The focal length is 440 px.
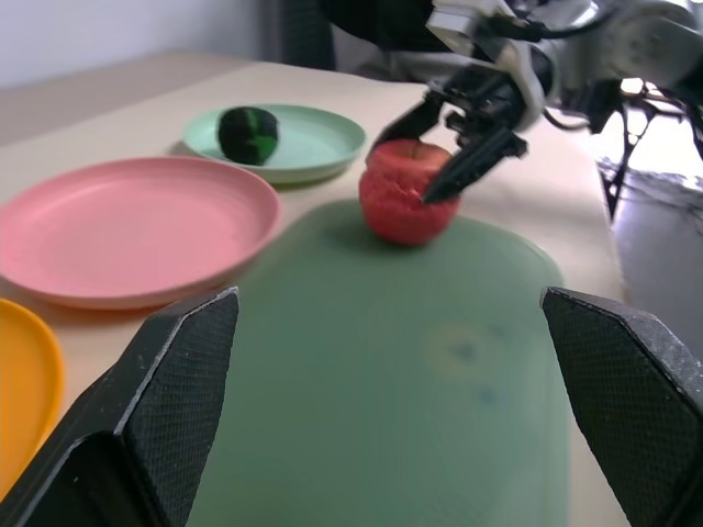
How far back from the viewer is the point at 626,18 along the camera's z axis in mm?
294

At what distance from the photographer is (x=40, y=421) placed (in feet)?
0.619

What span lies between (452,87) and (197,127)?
0.966 ft

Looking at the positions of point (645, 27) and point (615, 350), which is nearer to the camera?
point (615, 350)

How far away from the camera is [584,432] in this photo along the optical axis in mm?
84

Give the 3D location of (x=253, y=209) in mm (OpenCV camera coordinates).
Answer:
(-80, -46, 351)

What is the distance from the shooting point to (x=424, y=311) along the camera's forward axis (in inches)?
10.69

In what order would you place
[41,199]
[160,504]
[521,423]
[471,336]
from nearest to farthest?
1. [160,504]
2. [521,423]
3. [471,336]
4. [41,199]

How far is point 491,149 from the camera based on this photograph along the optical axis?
28.7 cm

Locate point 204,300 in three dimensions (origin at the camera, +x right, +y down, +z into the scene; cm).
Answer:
(-2.8, 0.7, 8.3)

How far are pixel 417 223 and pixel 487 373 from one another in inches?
4.39

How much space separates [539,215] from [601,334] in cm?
34.5

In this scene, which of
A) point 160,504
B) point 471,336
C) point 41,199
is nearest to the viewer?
point 160,504

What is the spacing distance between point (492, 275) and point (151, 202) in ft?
0.908

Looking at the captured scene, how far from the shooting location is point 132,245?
309 millimetres

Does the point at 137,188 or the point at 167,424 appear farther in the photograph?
the point at 137,188

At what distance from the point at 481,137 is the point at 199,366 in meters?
0.263

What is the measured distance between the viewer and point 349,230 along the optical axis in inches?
13.65

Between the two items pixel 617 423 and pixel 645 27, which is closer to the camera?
pixel 617 423

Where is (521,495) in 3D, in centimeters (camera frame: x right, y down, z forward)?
(7.1, 9.8, 18.1)

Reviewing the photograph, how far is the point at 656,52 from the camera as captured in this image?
30.3 centimetres

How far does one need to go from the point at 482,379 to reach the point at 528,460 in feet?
0.155

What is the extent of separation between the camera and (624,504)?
7.2cm
